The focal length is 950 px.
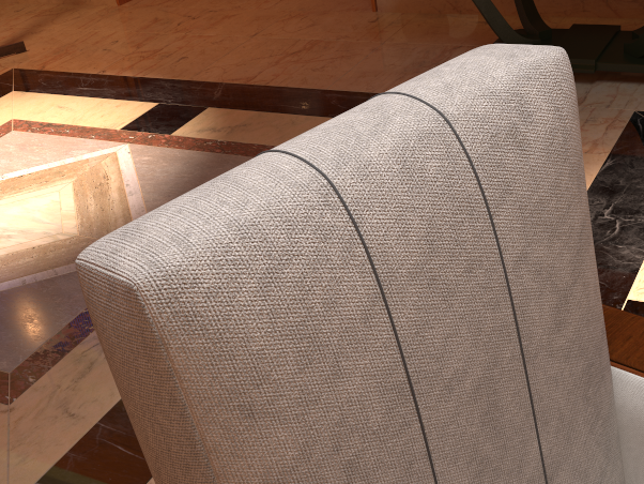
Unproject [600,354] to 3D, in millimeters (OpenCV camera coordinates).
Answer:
(315, 127, 1061)

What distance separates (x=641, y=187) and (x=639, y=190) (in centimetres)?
1

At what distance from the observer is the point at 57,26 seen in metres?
4.88

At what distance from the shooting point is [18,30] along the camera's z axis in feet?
16.1

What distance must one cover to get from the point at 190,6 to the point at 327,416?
430 centimetres

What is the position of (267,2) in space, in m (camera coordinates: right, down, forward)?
(-0.27, -1.18, 4.69)

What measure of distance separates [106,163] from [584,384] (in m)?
2.52

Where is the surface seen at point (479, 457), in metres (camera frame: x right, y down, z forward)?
(0.15, 0.21, 0.92)

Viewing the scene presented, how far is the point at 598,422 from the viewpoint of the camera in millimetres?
1070

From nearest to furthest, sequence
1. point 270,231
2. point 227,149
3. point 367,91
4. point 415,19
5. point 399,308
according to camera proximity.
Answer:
point 270,231 → point 399,308 → point 227,149 → point 367,91 → point 415,19

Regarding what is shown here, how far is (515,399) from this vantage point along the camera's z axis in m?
0.94

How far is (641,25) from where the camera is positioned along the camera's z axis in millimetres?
3660

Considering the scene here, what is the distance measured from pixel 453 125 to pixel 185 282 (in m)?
0.31

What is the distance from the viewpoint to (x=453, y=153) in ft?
2.83

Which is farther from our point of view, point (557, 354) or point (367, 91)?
point (367, 91)

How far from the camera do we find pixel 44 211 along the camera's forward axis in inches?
120

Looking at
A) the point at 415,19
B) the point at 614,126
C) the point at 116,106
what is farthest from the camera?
the point at 415,19

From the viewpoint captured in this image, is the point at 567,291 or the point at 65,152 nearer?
the point at 567,291

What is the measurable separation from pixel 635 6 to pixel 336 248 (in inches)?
130

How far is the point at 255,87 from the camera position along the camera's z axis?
3.71m

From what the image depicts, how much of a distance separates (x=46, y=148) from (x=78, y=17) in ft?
5.59

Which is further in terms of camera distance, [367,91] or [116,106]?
[116,106]

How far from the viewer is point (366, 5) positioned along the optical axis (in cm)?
441
